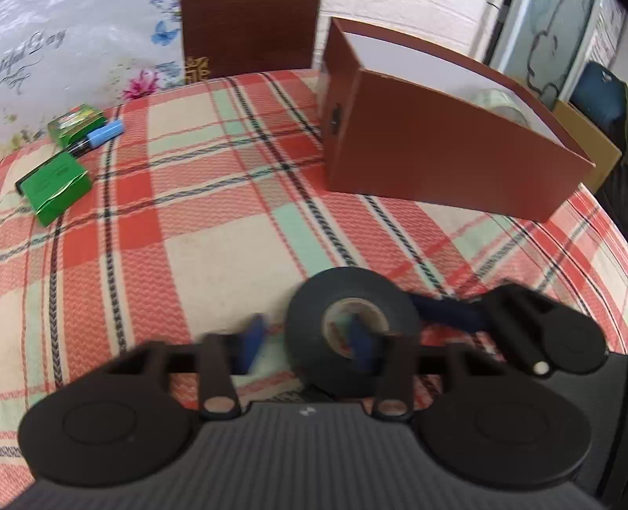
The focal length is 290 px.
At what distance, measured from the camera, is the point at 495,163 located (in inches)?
7.30

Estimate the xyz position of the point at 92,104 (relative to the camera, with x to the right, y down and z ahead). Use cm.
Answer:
(-27.6, -19.2, 26.7)

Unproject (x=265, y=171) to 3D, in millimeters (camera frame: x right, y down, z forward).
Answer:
(-32, -64, 226)

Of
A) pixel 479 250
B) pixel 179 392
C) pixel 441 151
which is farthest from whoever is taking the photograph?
pixel 479 250

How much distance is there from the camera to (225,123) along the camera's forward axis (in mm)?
260

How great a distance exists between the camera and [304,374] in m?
0.128

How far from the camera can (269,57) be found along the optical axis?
351 mm

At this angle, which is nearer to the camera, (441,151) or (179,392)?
(179,392)

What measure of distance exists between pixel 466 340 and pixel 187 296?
172mm

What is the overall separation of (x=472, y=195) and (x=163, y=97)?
34.8 centimetres

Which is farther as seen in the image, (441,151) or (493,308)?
(441,151)

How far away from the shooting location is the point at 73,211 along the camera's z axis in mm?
175

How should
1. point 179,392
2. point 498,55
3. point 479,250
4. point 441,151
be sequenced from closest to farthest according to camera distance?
point 179,392, point 441,151, point 479,250, point 498,55

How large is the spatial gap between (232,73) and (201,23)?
0.092 meters

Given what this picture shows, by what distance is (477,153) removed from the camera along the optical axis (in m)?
0.180

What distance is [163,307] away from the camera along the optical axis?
148mm

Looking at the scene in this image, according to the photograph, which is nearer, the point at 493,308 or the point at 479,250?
the point at 493,308

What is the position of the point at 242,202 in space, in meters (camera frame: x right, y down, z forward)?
(-0.044, -0.035, 0.204)

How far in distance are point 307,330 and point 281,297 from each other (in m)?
0.031

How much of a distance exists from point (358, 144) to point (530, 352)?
15.9cm

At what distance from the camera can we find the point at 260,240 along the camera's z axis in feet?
0.610

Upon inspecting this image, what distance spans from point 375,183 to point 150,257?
16.7 centimetres

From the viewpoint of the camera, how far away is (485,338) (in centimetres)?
15.8
